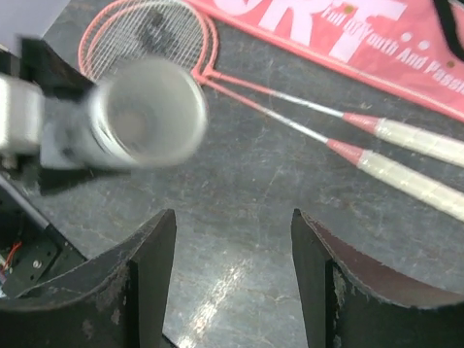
[request] Which way should the end effector shift to line up with the black strap near <454, 39>, left or right? Tell me briefly.
[reply] Looks like right.
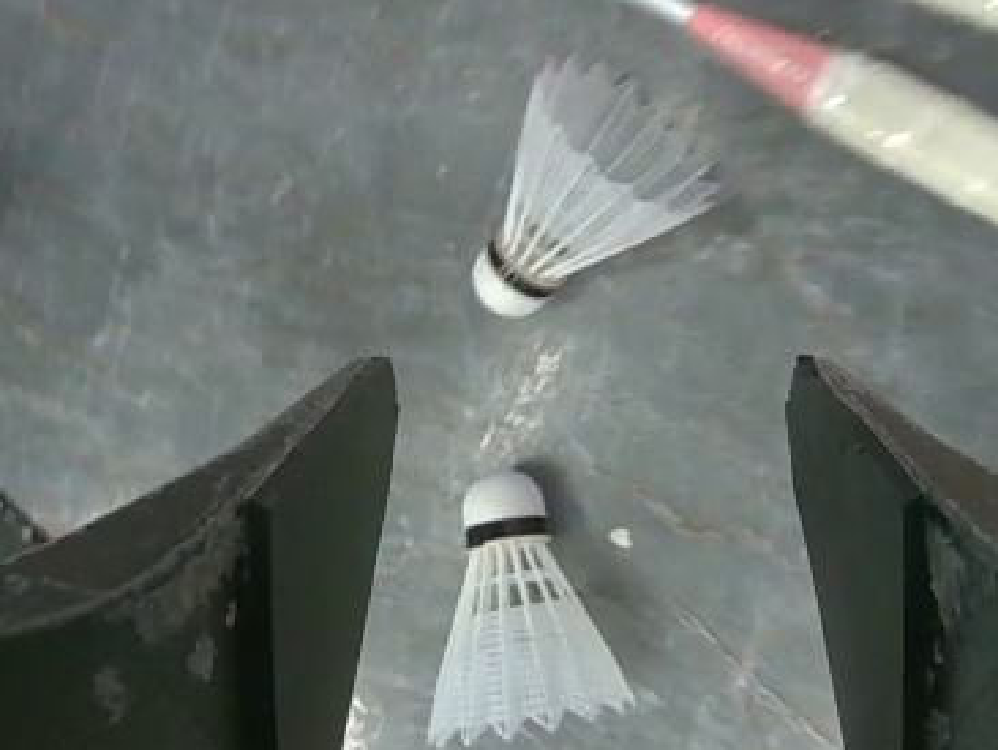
[request] Which way should the end effector shift to line up with the shuttlecock near <530, 658>, left or right? Tell me briefly.
[reply] Looks like left.
